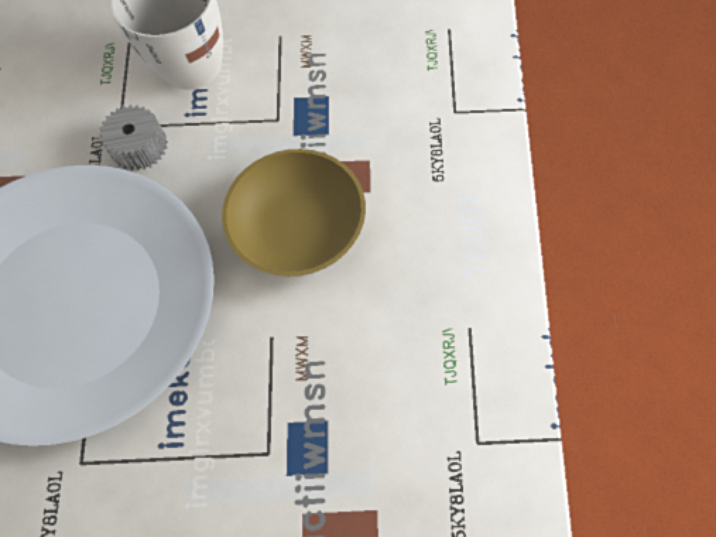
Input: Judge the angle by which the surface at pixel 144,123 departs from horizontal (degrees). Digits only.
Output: 0
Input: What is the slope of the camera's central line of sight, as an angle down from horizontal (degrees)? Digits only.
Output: 65
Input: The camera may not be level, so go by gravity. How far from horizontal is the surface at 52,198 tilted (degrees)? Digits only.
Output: 18
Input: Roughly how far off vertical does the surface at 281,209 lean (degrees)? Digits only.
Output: 90
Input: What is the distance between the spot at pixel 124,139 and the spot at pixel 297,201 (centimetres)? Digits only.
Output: 12.5
